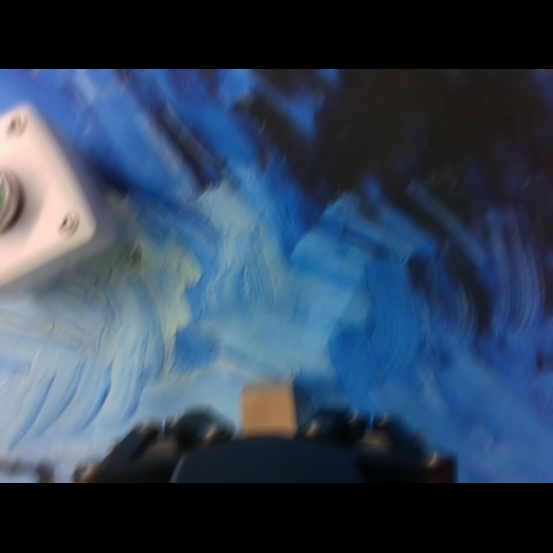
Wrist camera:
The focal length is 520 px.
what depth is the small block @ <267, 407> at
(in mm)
about 279 millimeters
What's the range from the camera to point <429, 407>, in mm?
about 309 millimeters
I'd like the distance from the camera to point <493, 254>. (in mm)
about 311 millimeters
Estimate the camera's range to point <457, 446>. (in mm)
about 309 millimeters
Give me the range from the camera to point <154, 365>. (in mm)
about 305 millimeters
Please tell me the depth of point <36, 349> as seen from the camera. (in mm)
about 305 millimeters
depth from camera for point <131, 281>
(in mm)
about 307 millimeters
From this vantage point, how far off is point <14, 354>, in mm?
about 305 millimeters
